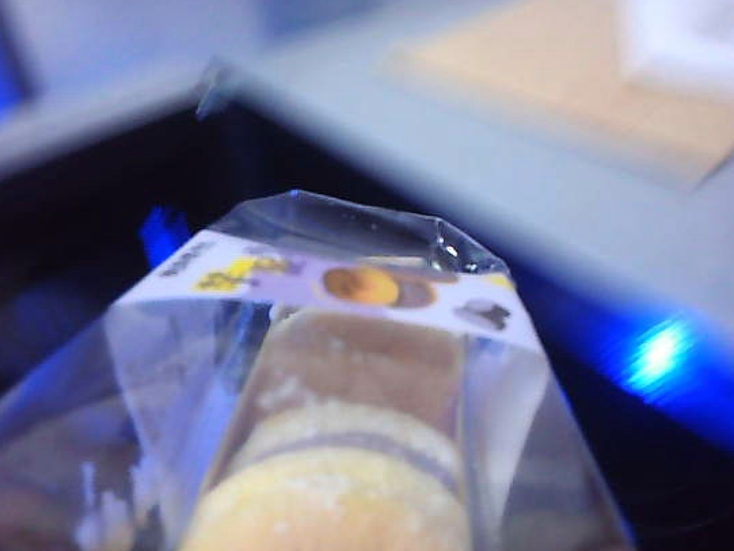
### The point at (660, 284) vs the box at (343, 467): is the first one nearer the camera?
no

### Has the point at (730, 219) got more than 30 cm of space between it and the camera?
no

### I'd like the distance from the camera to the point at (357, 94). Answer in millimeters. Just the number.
236

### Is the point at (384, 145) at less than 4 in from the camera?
no

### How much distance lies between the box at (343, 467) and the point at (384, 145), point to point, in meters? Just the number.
0.158

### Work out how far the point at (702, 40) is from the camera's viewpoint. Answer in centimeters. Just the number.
27.4

